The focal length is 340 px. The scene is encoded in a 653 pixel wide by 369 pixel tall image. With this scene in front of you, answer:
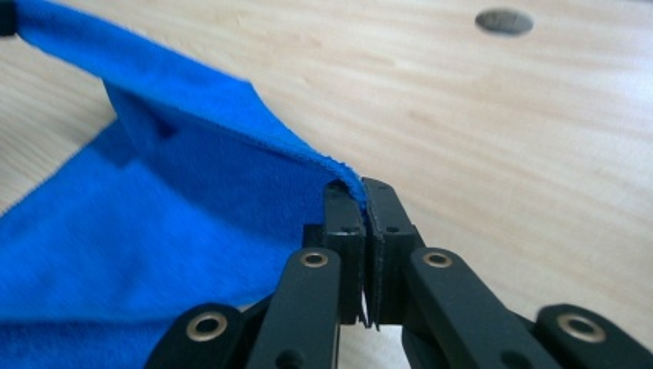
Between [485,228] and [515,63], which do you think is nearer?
[485,228]

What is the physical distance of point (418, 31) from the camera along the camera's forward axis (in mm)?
307

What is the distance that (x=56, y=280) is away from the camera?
0.586 ft

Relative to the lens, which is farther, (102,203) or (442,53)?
(442,53)

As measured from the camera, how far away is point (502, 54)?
0.903ft

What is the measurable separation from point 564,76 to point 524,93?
4.0 cm

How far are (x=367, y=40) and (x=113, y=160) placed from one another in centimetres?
22.9

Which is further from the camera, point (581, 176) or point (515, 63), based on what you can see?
point (515, 63)

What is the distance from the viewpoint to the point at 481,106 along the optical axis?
23.9cm

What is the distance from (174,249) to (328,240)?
0.144 meters

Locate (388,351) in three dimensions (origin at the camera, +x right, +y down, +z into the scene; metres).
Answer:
(0.028, 0.074, 0.148)

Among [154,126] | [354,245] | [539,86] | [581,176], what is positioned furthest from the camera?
[539,86]

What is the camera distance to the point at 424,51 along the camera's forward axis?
286mm

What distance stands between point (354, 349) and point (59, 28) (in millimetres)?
250

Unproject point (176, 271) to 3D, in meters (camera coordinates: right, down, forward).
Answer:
(-0.082, 0.048, 0.183)

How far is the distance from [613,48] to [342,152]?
0.797 ft

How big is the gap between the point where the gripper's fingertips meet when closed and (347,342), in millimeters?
76

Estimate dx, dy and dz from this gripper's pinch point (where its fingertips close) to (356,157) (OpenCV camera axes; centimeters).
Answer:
(1.1, -2.4, 10.6)

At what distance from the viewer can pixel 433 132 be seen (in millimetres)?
226

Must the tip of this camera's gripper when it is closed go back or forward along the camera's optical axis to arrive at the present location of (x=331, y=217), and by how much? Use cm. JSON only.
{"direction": "back", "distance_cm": 2.7}

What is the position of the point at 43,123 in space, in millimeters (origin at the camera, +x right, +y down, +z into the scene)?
(-227, -49, 267)

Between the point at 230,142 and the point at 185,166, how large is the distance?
3.4 centimetres

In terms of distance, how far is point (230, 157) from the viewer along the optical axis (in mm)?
207

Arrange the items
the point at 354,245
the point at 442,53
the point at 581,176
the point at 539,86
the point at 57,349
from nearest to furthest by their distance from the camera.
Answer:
the point at 354,245 < the point at 57,349 < the point at 581,176 < the point at 539,86 < the point at 442,53

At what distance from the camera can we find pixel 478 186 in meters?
0.197

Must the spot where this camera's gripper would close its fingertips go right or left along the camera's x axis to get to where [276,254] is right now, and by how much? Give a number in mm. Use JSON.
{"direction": "left", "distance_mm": 36}

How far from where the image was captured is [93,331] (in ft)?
0.539
